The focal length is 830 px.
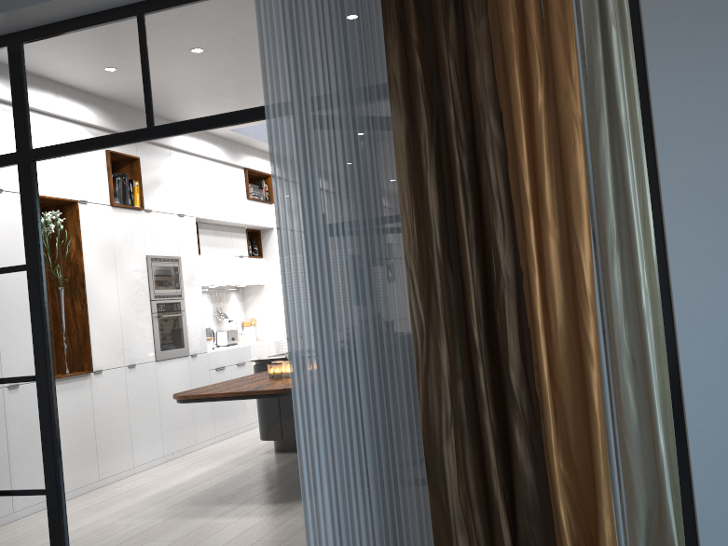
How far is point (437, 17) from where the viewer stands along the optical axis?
2.83 meters

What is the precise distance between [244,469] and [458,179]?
15.9ft

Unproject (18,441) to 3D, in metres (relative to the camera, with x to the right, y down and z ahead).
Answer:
(-1.61, 0.78, 3.83)

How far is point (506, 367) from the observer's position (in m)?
2.77

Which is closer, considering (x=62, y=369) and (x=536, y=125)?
(x=536, y=125)

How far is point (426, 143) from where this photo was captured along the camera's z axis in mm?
2838

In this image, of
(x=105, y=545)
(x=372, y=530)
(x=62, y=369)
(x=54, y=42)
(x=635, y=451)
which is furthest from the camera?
(x=62, y=369)

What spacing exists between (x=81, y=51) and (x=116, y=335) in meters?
3.93

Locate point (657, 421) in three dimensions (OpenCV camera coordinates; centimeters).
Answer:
(92, 47, 259)

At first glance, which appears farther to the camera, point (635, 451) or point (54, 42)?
point (54, 42)

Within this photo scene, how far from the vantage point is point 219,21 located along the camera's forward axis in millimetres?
3513

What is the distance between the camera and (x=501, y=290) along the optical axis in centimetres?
278

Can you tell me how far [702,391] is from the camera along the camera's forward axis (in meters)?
2.70

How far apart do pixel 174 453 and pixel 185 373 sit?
2.64 feet

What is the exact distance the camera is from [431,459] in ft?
9.01

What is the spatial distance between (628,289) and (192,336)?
634 centimetres

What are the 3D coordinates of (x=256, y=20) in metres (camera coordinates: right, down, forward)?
(-0.41, -0.97, 3.17)

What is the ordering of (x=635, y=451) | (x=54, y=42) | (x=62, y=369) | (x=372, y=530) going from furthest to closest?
(x=62, y=369), (x=54, y=42), (x=372, y=530), (x=635, y=451)

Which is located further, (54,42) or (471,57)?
(54,42)

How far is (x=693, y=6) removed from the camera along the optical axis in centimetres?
271

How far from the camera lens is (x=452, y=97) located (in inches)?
111

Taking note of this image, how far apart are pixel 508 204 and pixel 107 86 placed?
195 cm

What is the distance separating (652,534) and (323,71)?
1985 mm
